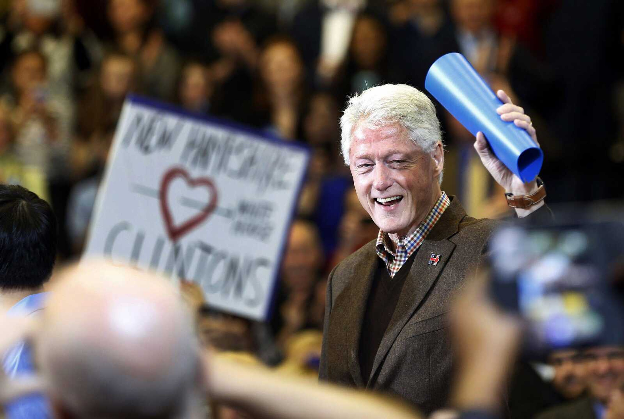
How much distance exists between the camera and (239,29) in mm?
13992

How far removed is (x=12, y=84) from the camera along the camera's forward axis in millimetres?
14047

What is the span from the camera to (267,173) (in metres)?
9.94

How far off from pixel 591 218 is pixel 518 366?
0.83 feet

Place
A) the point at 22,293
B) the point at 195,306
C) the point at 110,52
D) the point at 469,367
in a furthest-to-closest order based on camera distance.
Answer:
the point at 110,52
the point at 195,306
the point at 22,293
the point at 469,367

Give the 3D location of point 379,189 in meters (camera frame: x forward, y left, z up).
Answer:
(5.25, -0.20, 0.06)

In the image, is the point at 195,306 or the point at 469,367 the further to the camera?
the point at 195,306

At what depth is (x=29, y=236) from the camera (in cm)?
494

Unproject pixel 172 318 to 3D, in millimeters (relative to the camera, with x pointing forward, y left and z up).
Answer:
(2184, 170, -133)

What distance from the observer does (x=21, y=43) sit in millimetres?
14461

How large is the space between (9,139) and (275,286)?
4204 millimetres

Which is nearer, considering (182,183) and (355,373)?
(355,373)

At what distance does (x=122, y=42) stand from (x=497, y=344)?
12.5 meters

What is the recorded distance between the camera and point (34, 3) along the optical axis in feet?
48.3

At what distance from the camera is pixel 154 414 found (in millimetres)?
2191

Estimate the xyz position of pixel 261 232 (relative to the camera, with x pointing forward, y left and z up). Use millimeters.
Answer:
(9719, 272, -125)

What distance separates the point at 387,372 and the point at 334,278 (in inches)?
36.7

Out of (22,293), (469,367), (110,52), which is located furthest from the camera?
(110,52)

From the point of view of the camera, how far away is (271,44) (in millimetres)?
12742

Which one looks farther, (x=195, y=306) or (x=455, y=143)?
(x=455, y=143)

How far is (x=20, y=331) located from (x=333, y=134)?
9.83 m

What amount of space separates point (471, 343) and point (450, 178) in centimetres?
865

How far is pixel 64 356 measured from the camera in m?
2.13
